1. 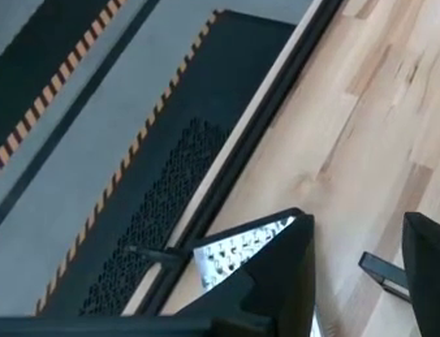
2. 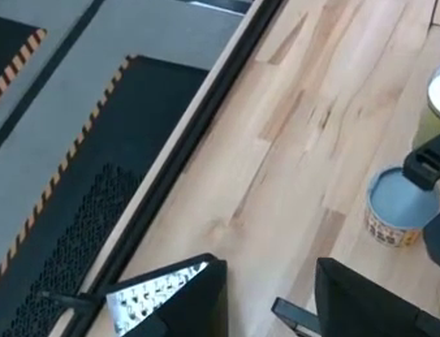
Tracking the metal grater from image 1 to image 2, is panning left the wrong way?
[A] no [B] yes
[A]

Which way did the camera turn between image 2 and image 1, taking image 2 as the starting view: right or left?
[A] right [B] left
[B]

